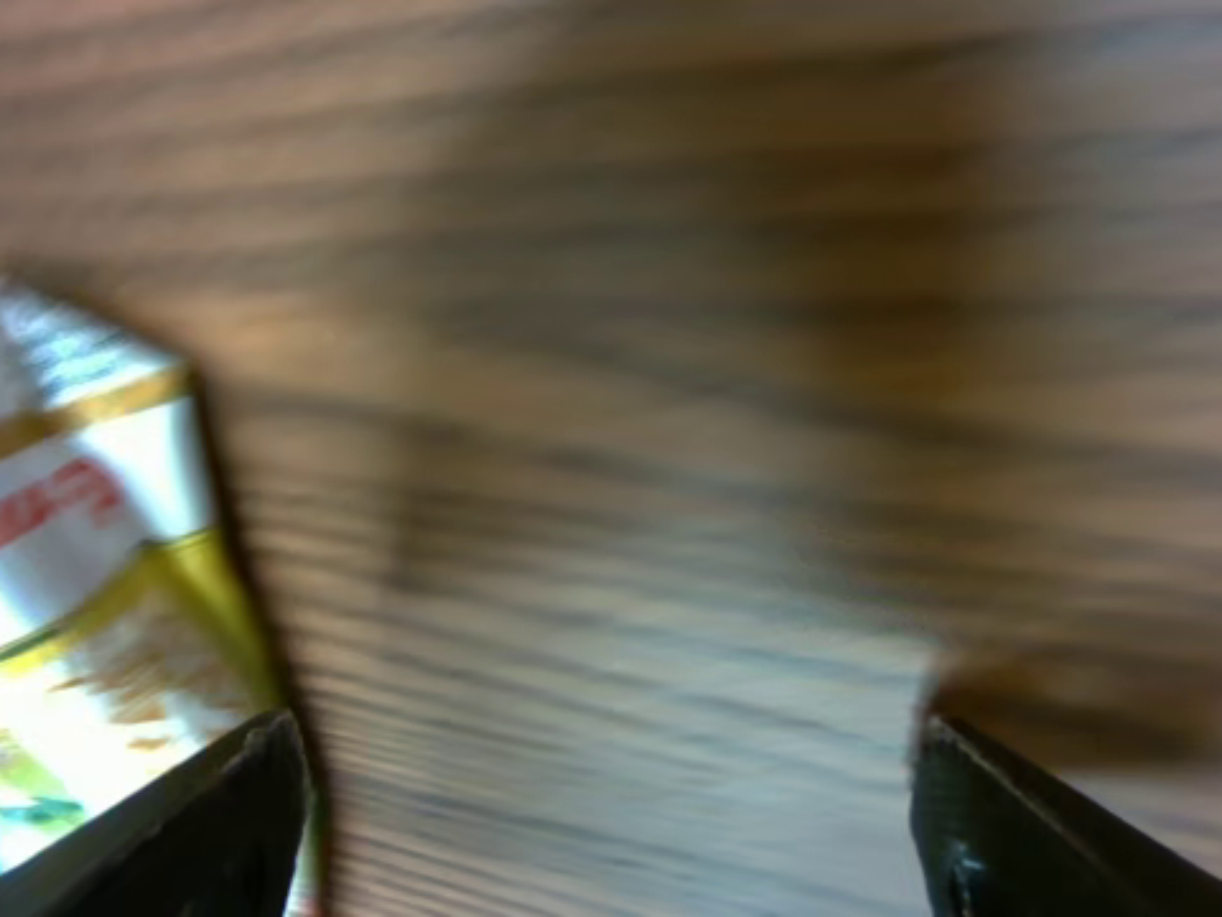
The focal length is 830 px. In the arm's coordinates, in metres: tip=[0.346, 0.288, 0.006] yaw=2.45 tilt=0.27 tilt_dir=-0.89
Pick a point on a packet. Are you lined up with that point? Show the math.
Packet: pixel (34, 653)
Going straight down, the gripper lands at: (631, 691)
Offset right in the image ≈ -0.078 m
Offset up in the image ≈ 0.003 m
Image right, in the arm's axes = (cos(yaw), sin(yaw)) = (cos(2.45), sin(2.45)) = (-0.770, 0.638)
Image up, in the arm's axes = (-sin(yaw), cos(yaw)) = (-0.638, -0.770)
Move = offset right × image right + offset up × image up = -0.078 × (-0.770, 0.638) + 0.003 × (-0.638, -0.770) = (0.058, -0.052) m
Target = tip + move = (0.346, 0.288) + (0.058, -0.052) = (0.404, 0.236) m
Length of the move = √(0.058² + (-0.052)²) = 0.078 m
Lined up (within 0.02 m)? 0.078 ≥ 0.02, so no
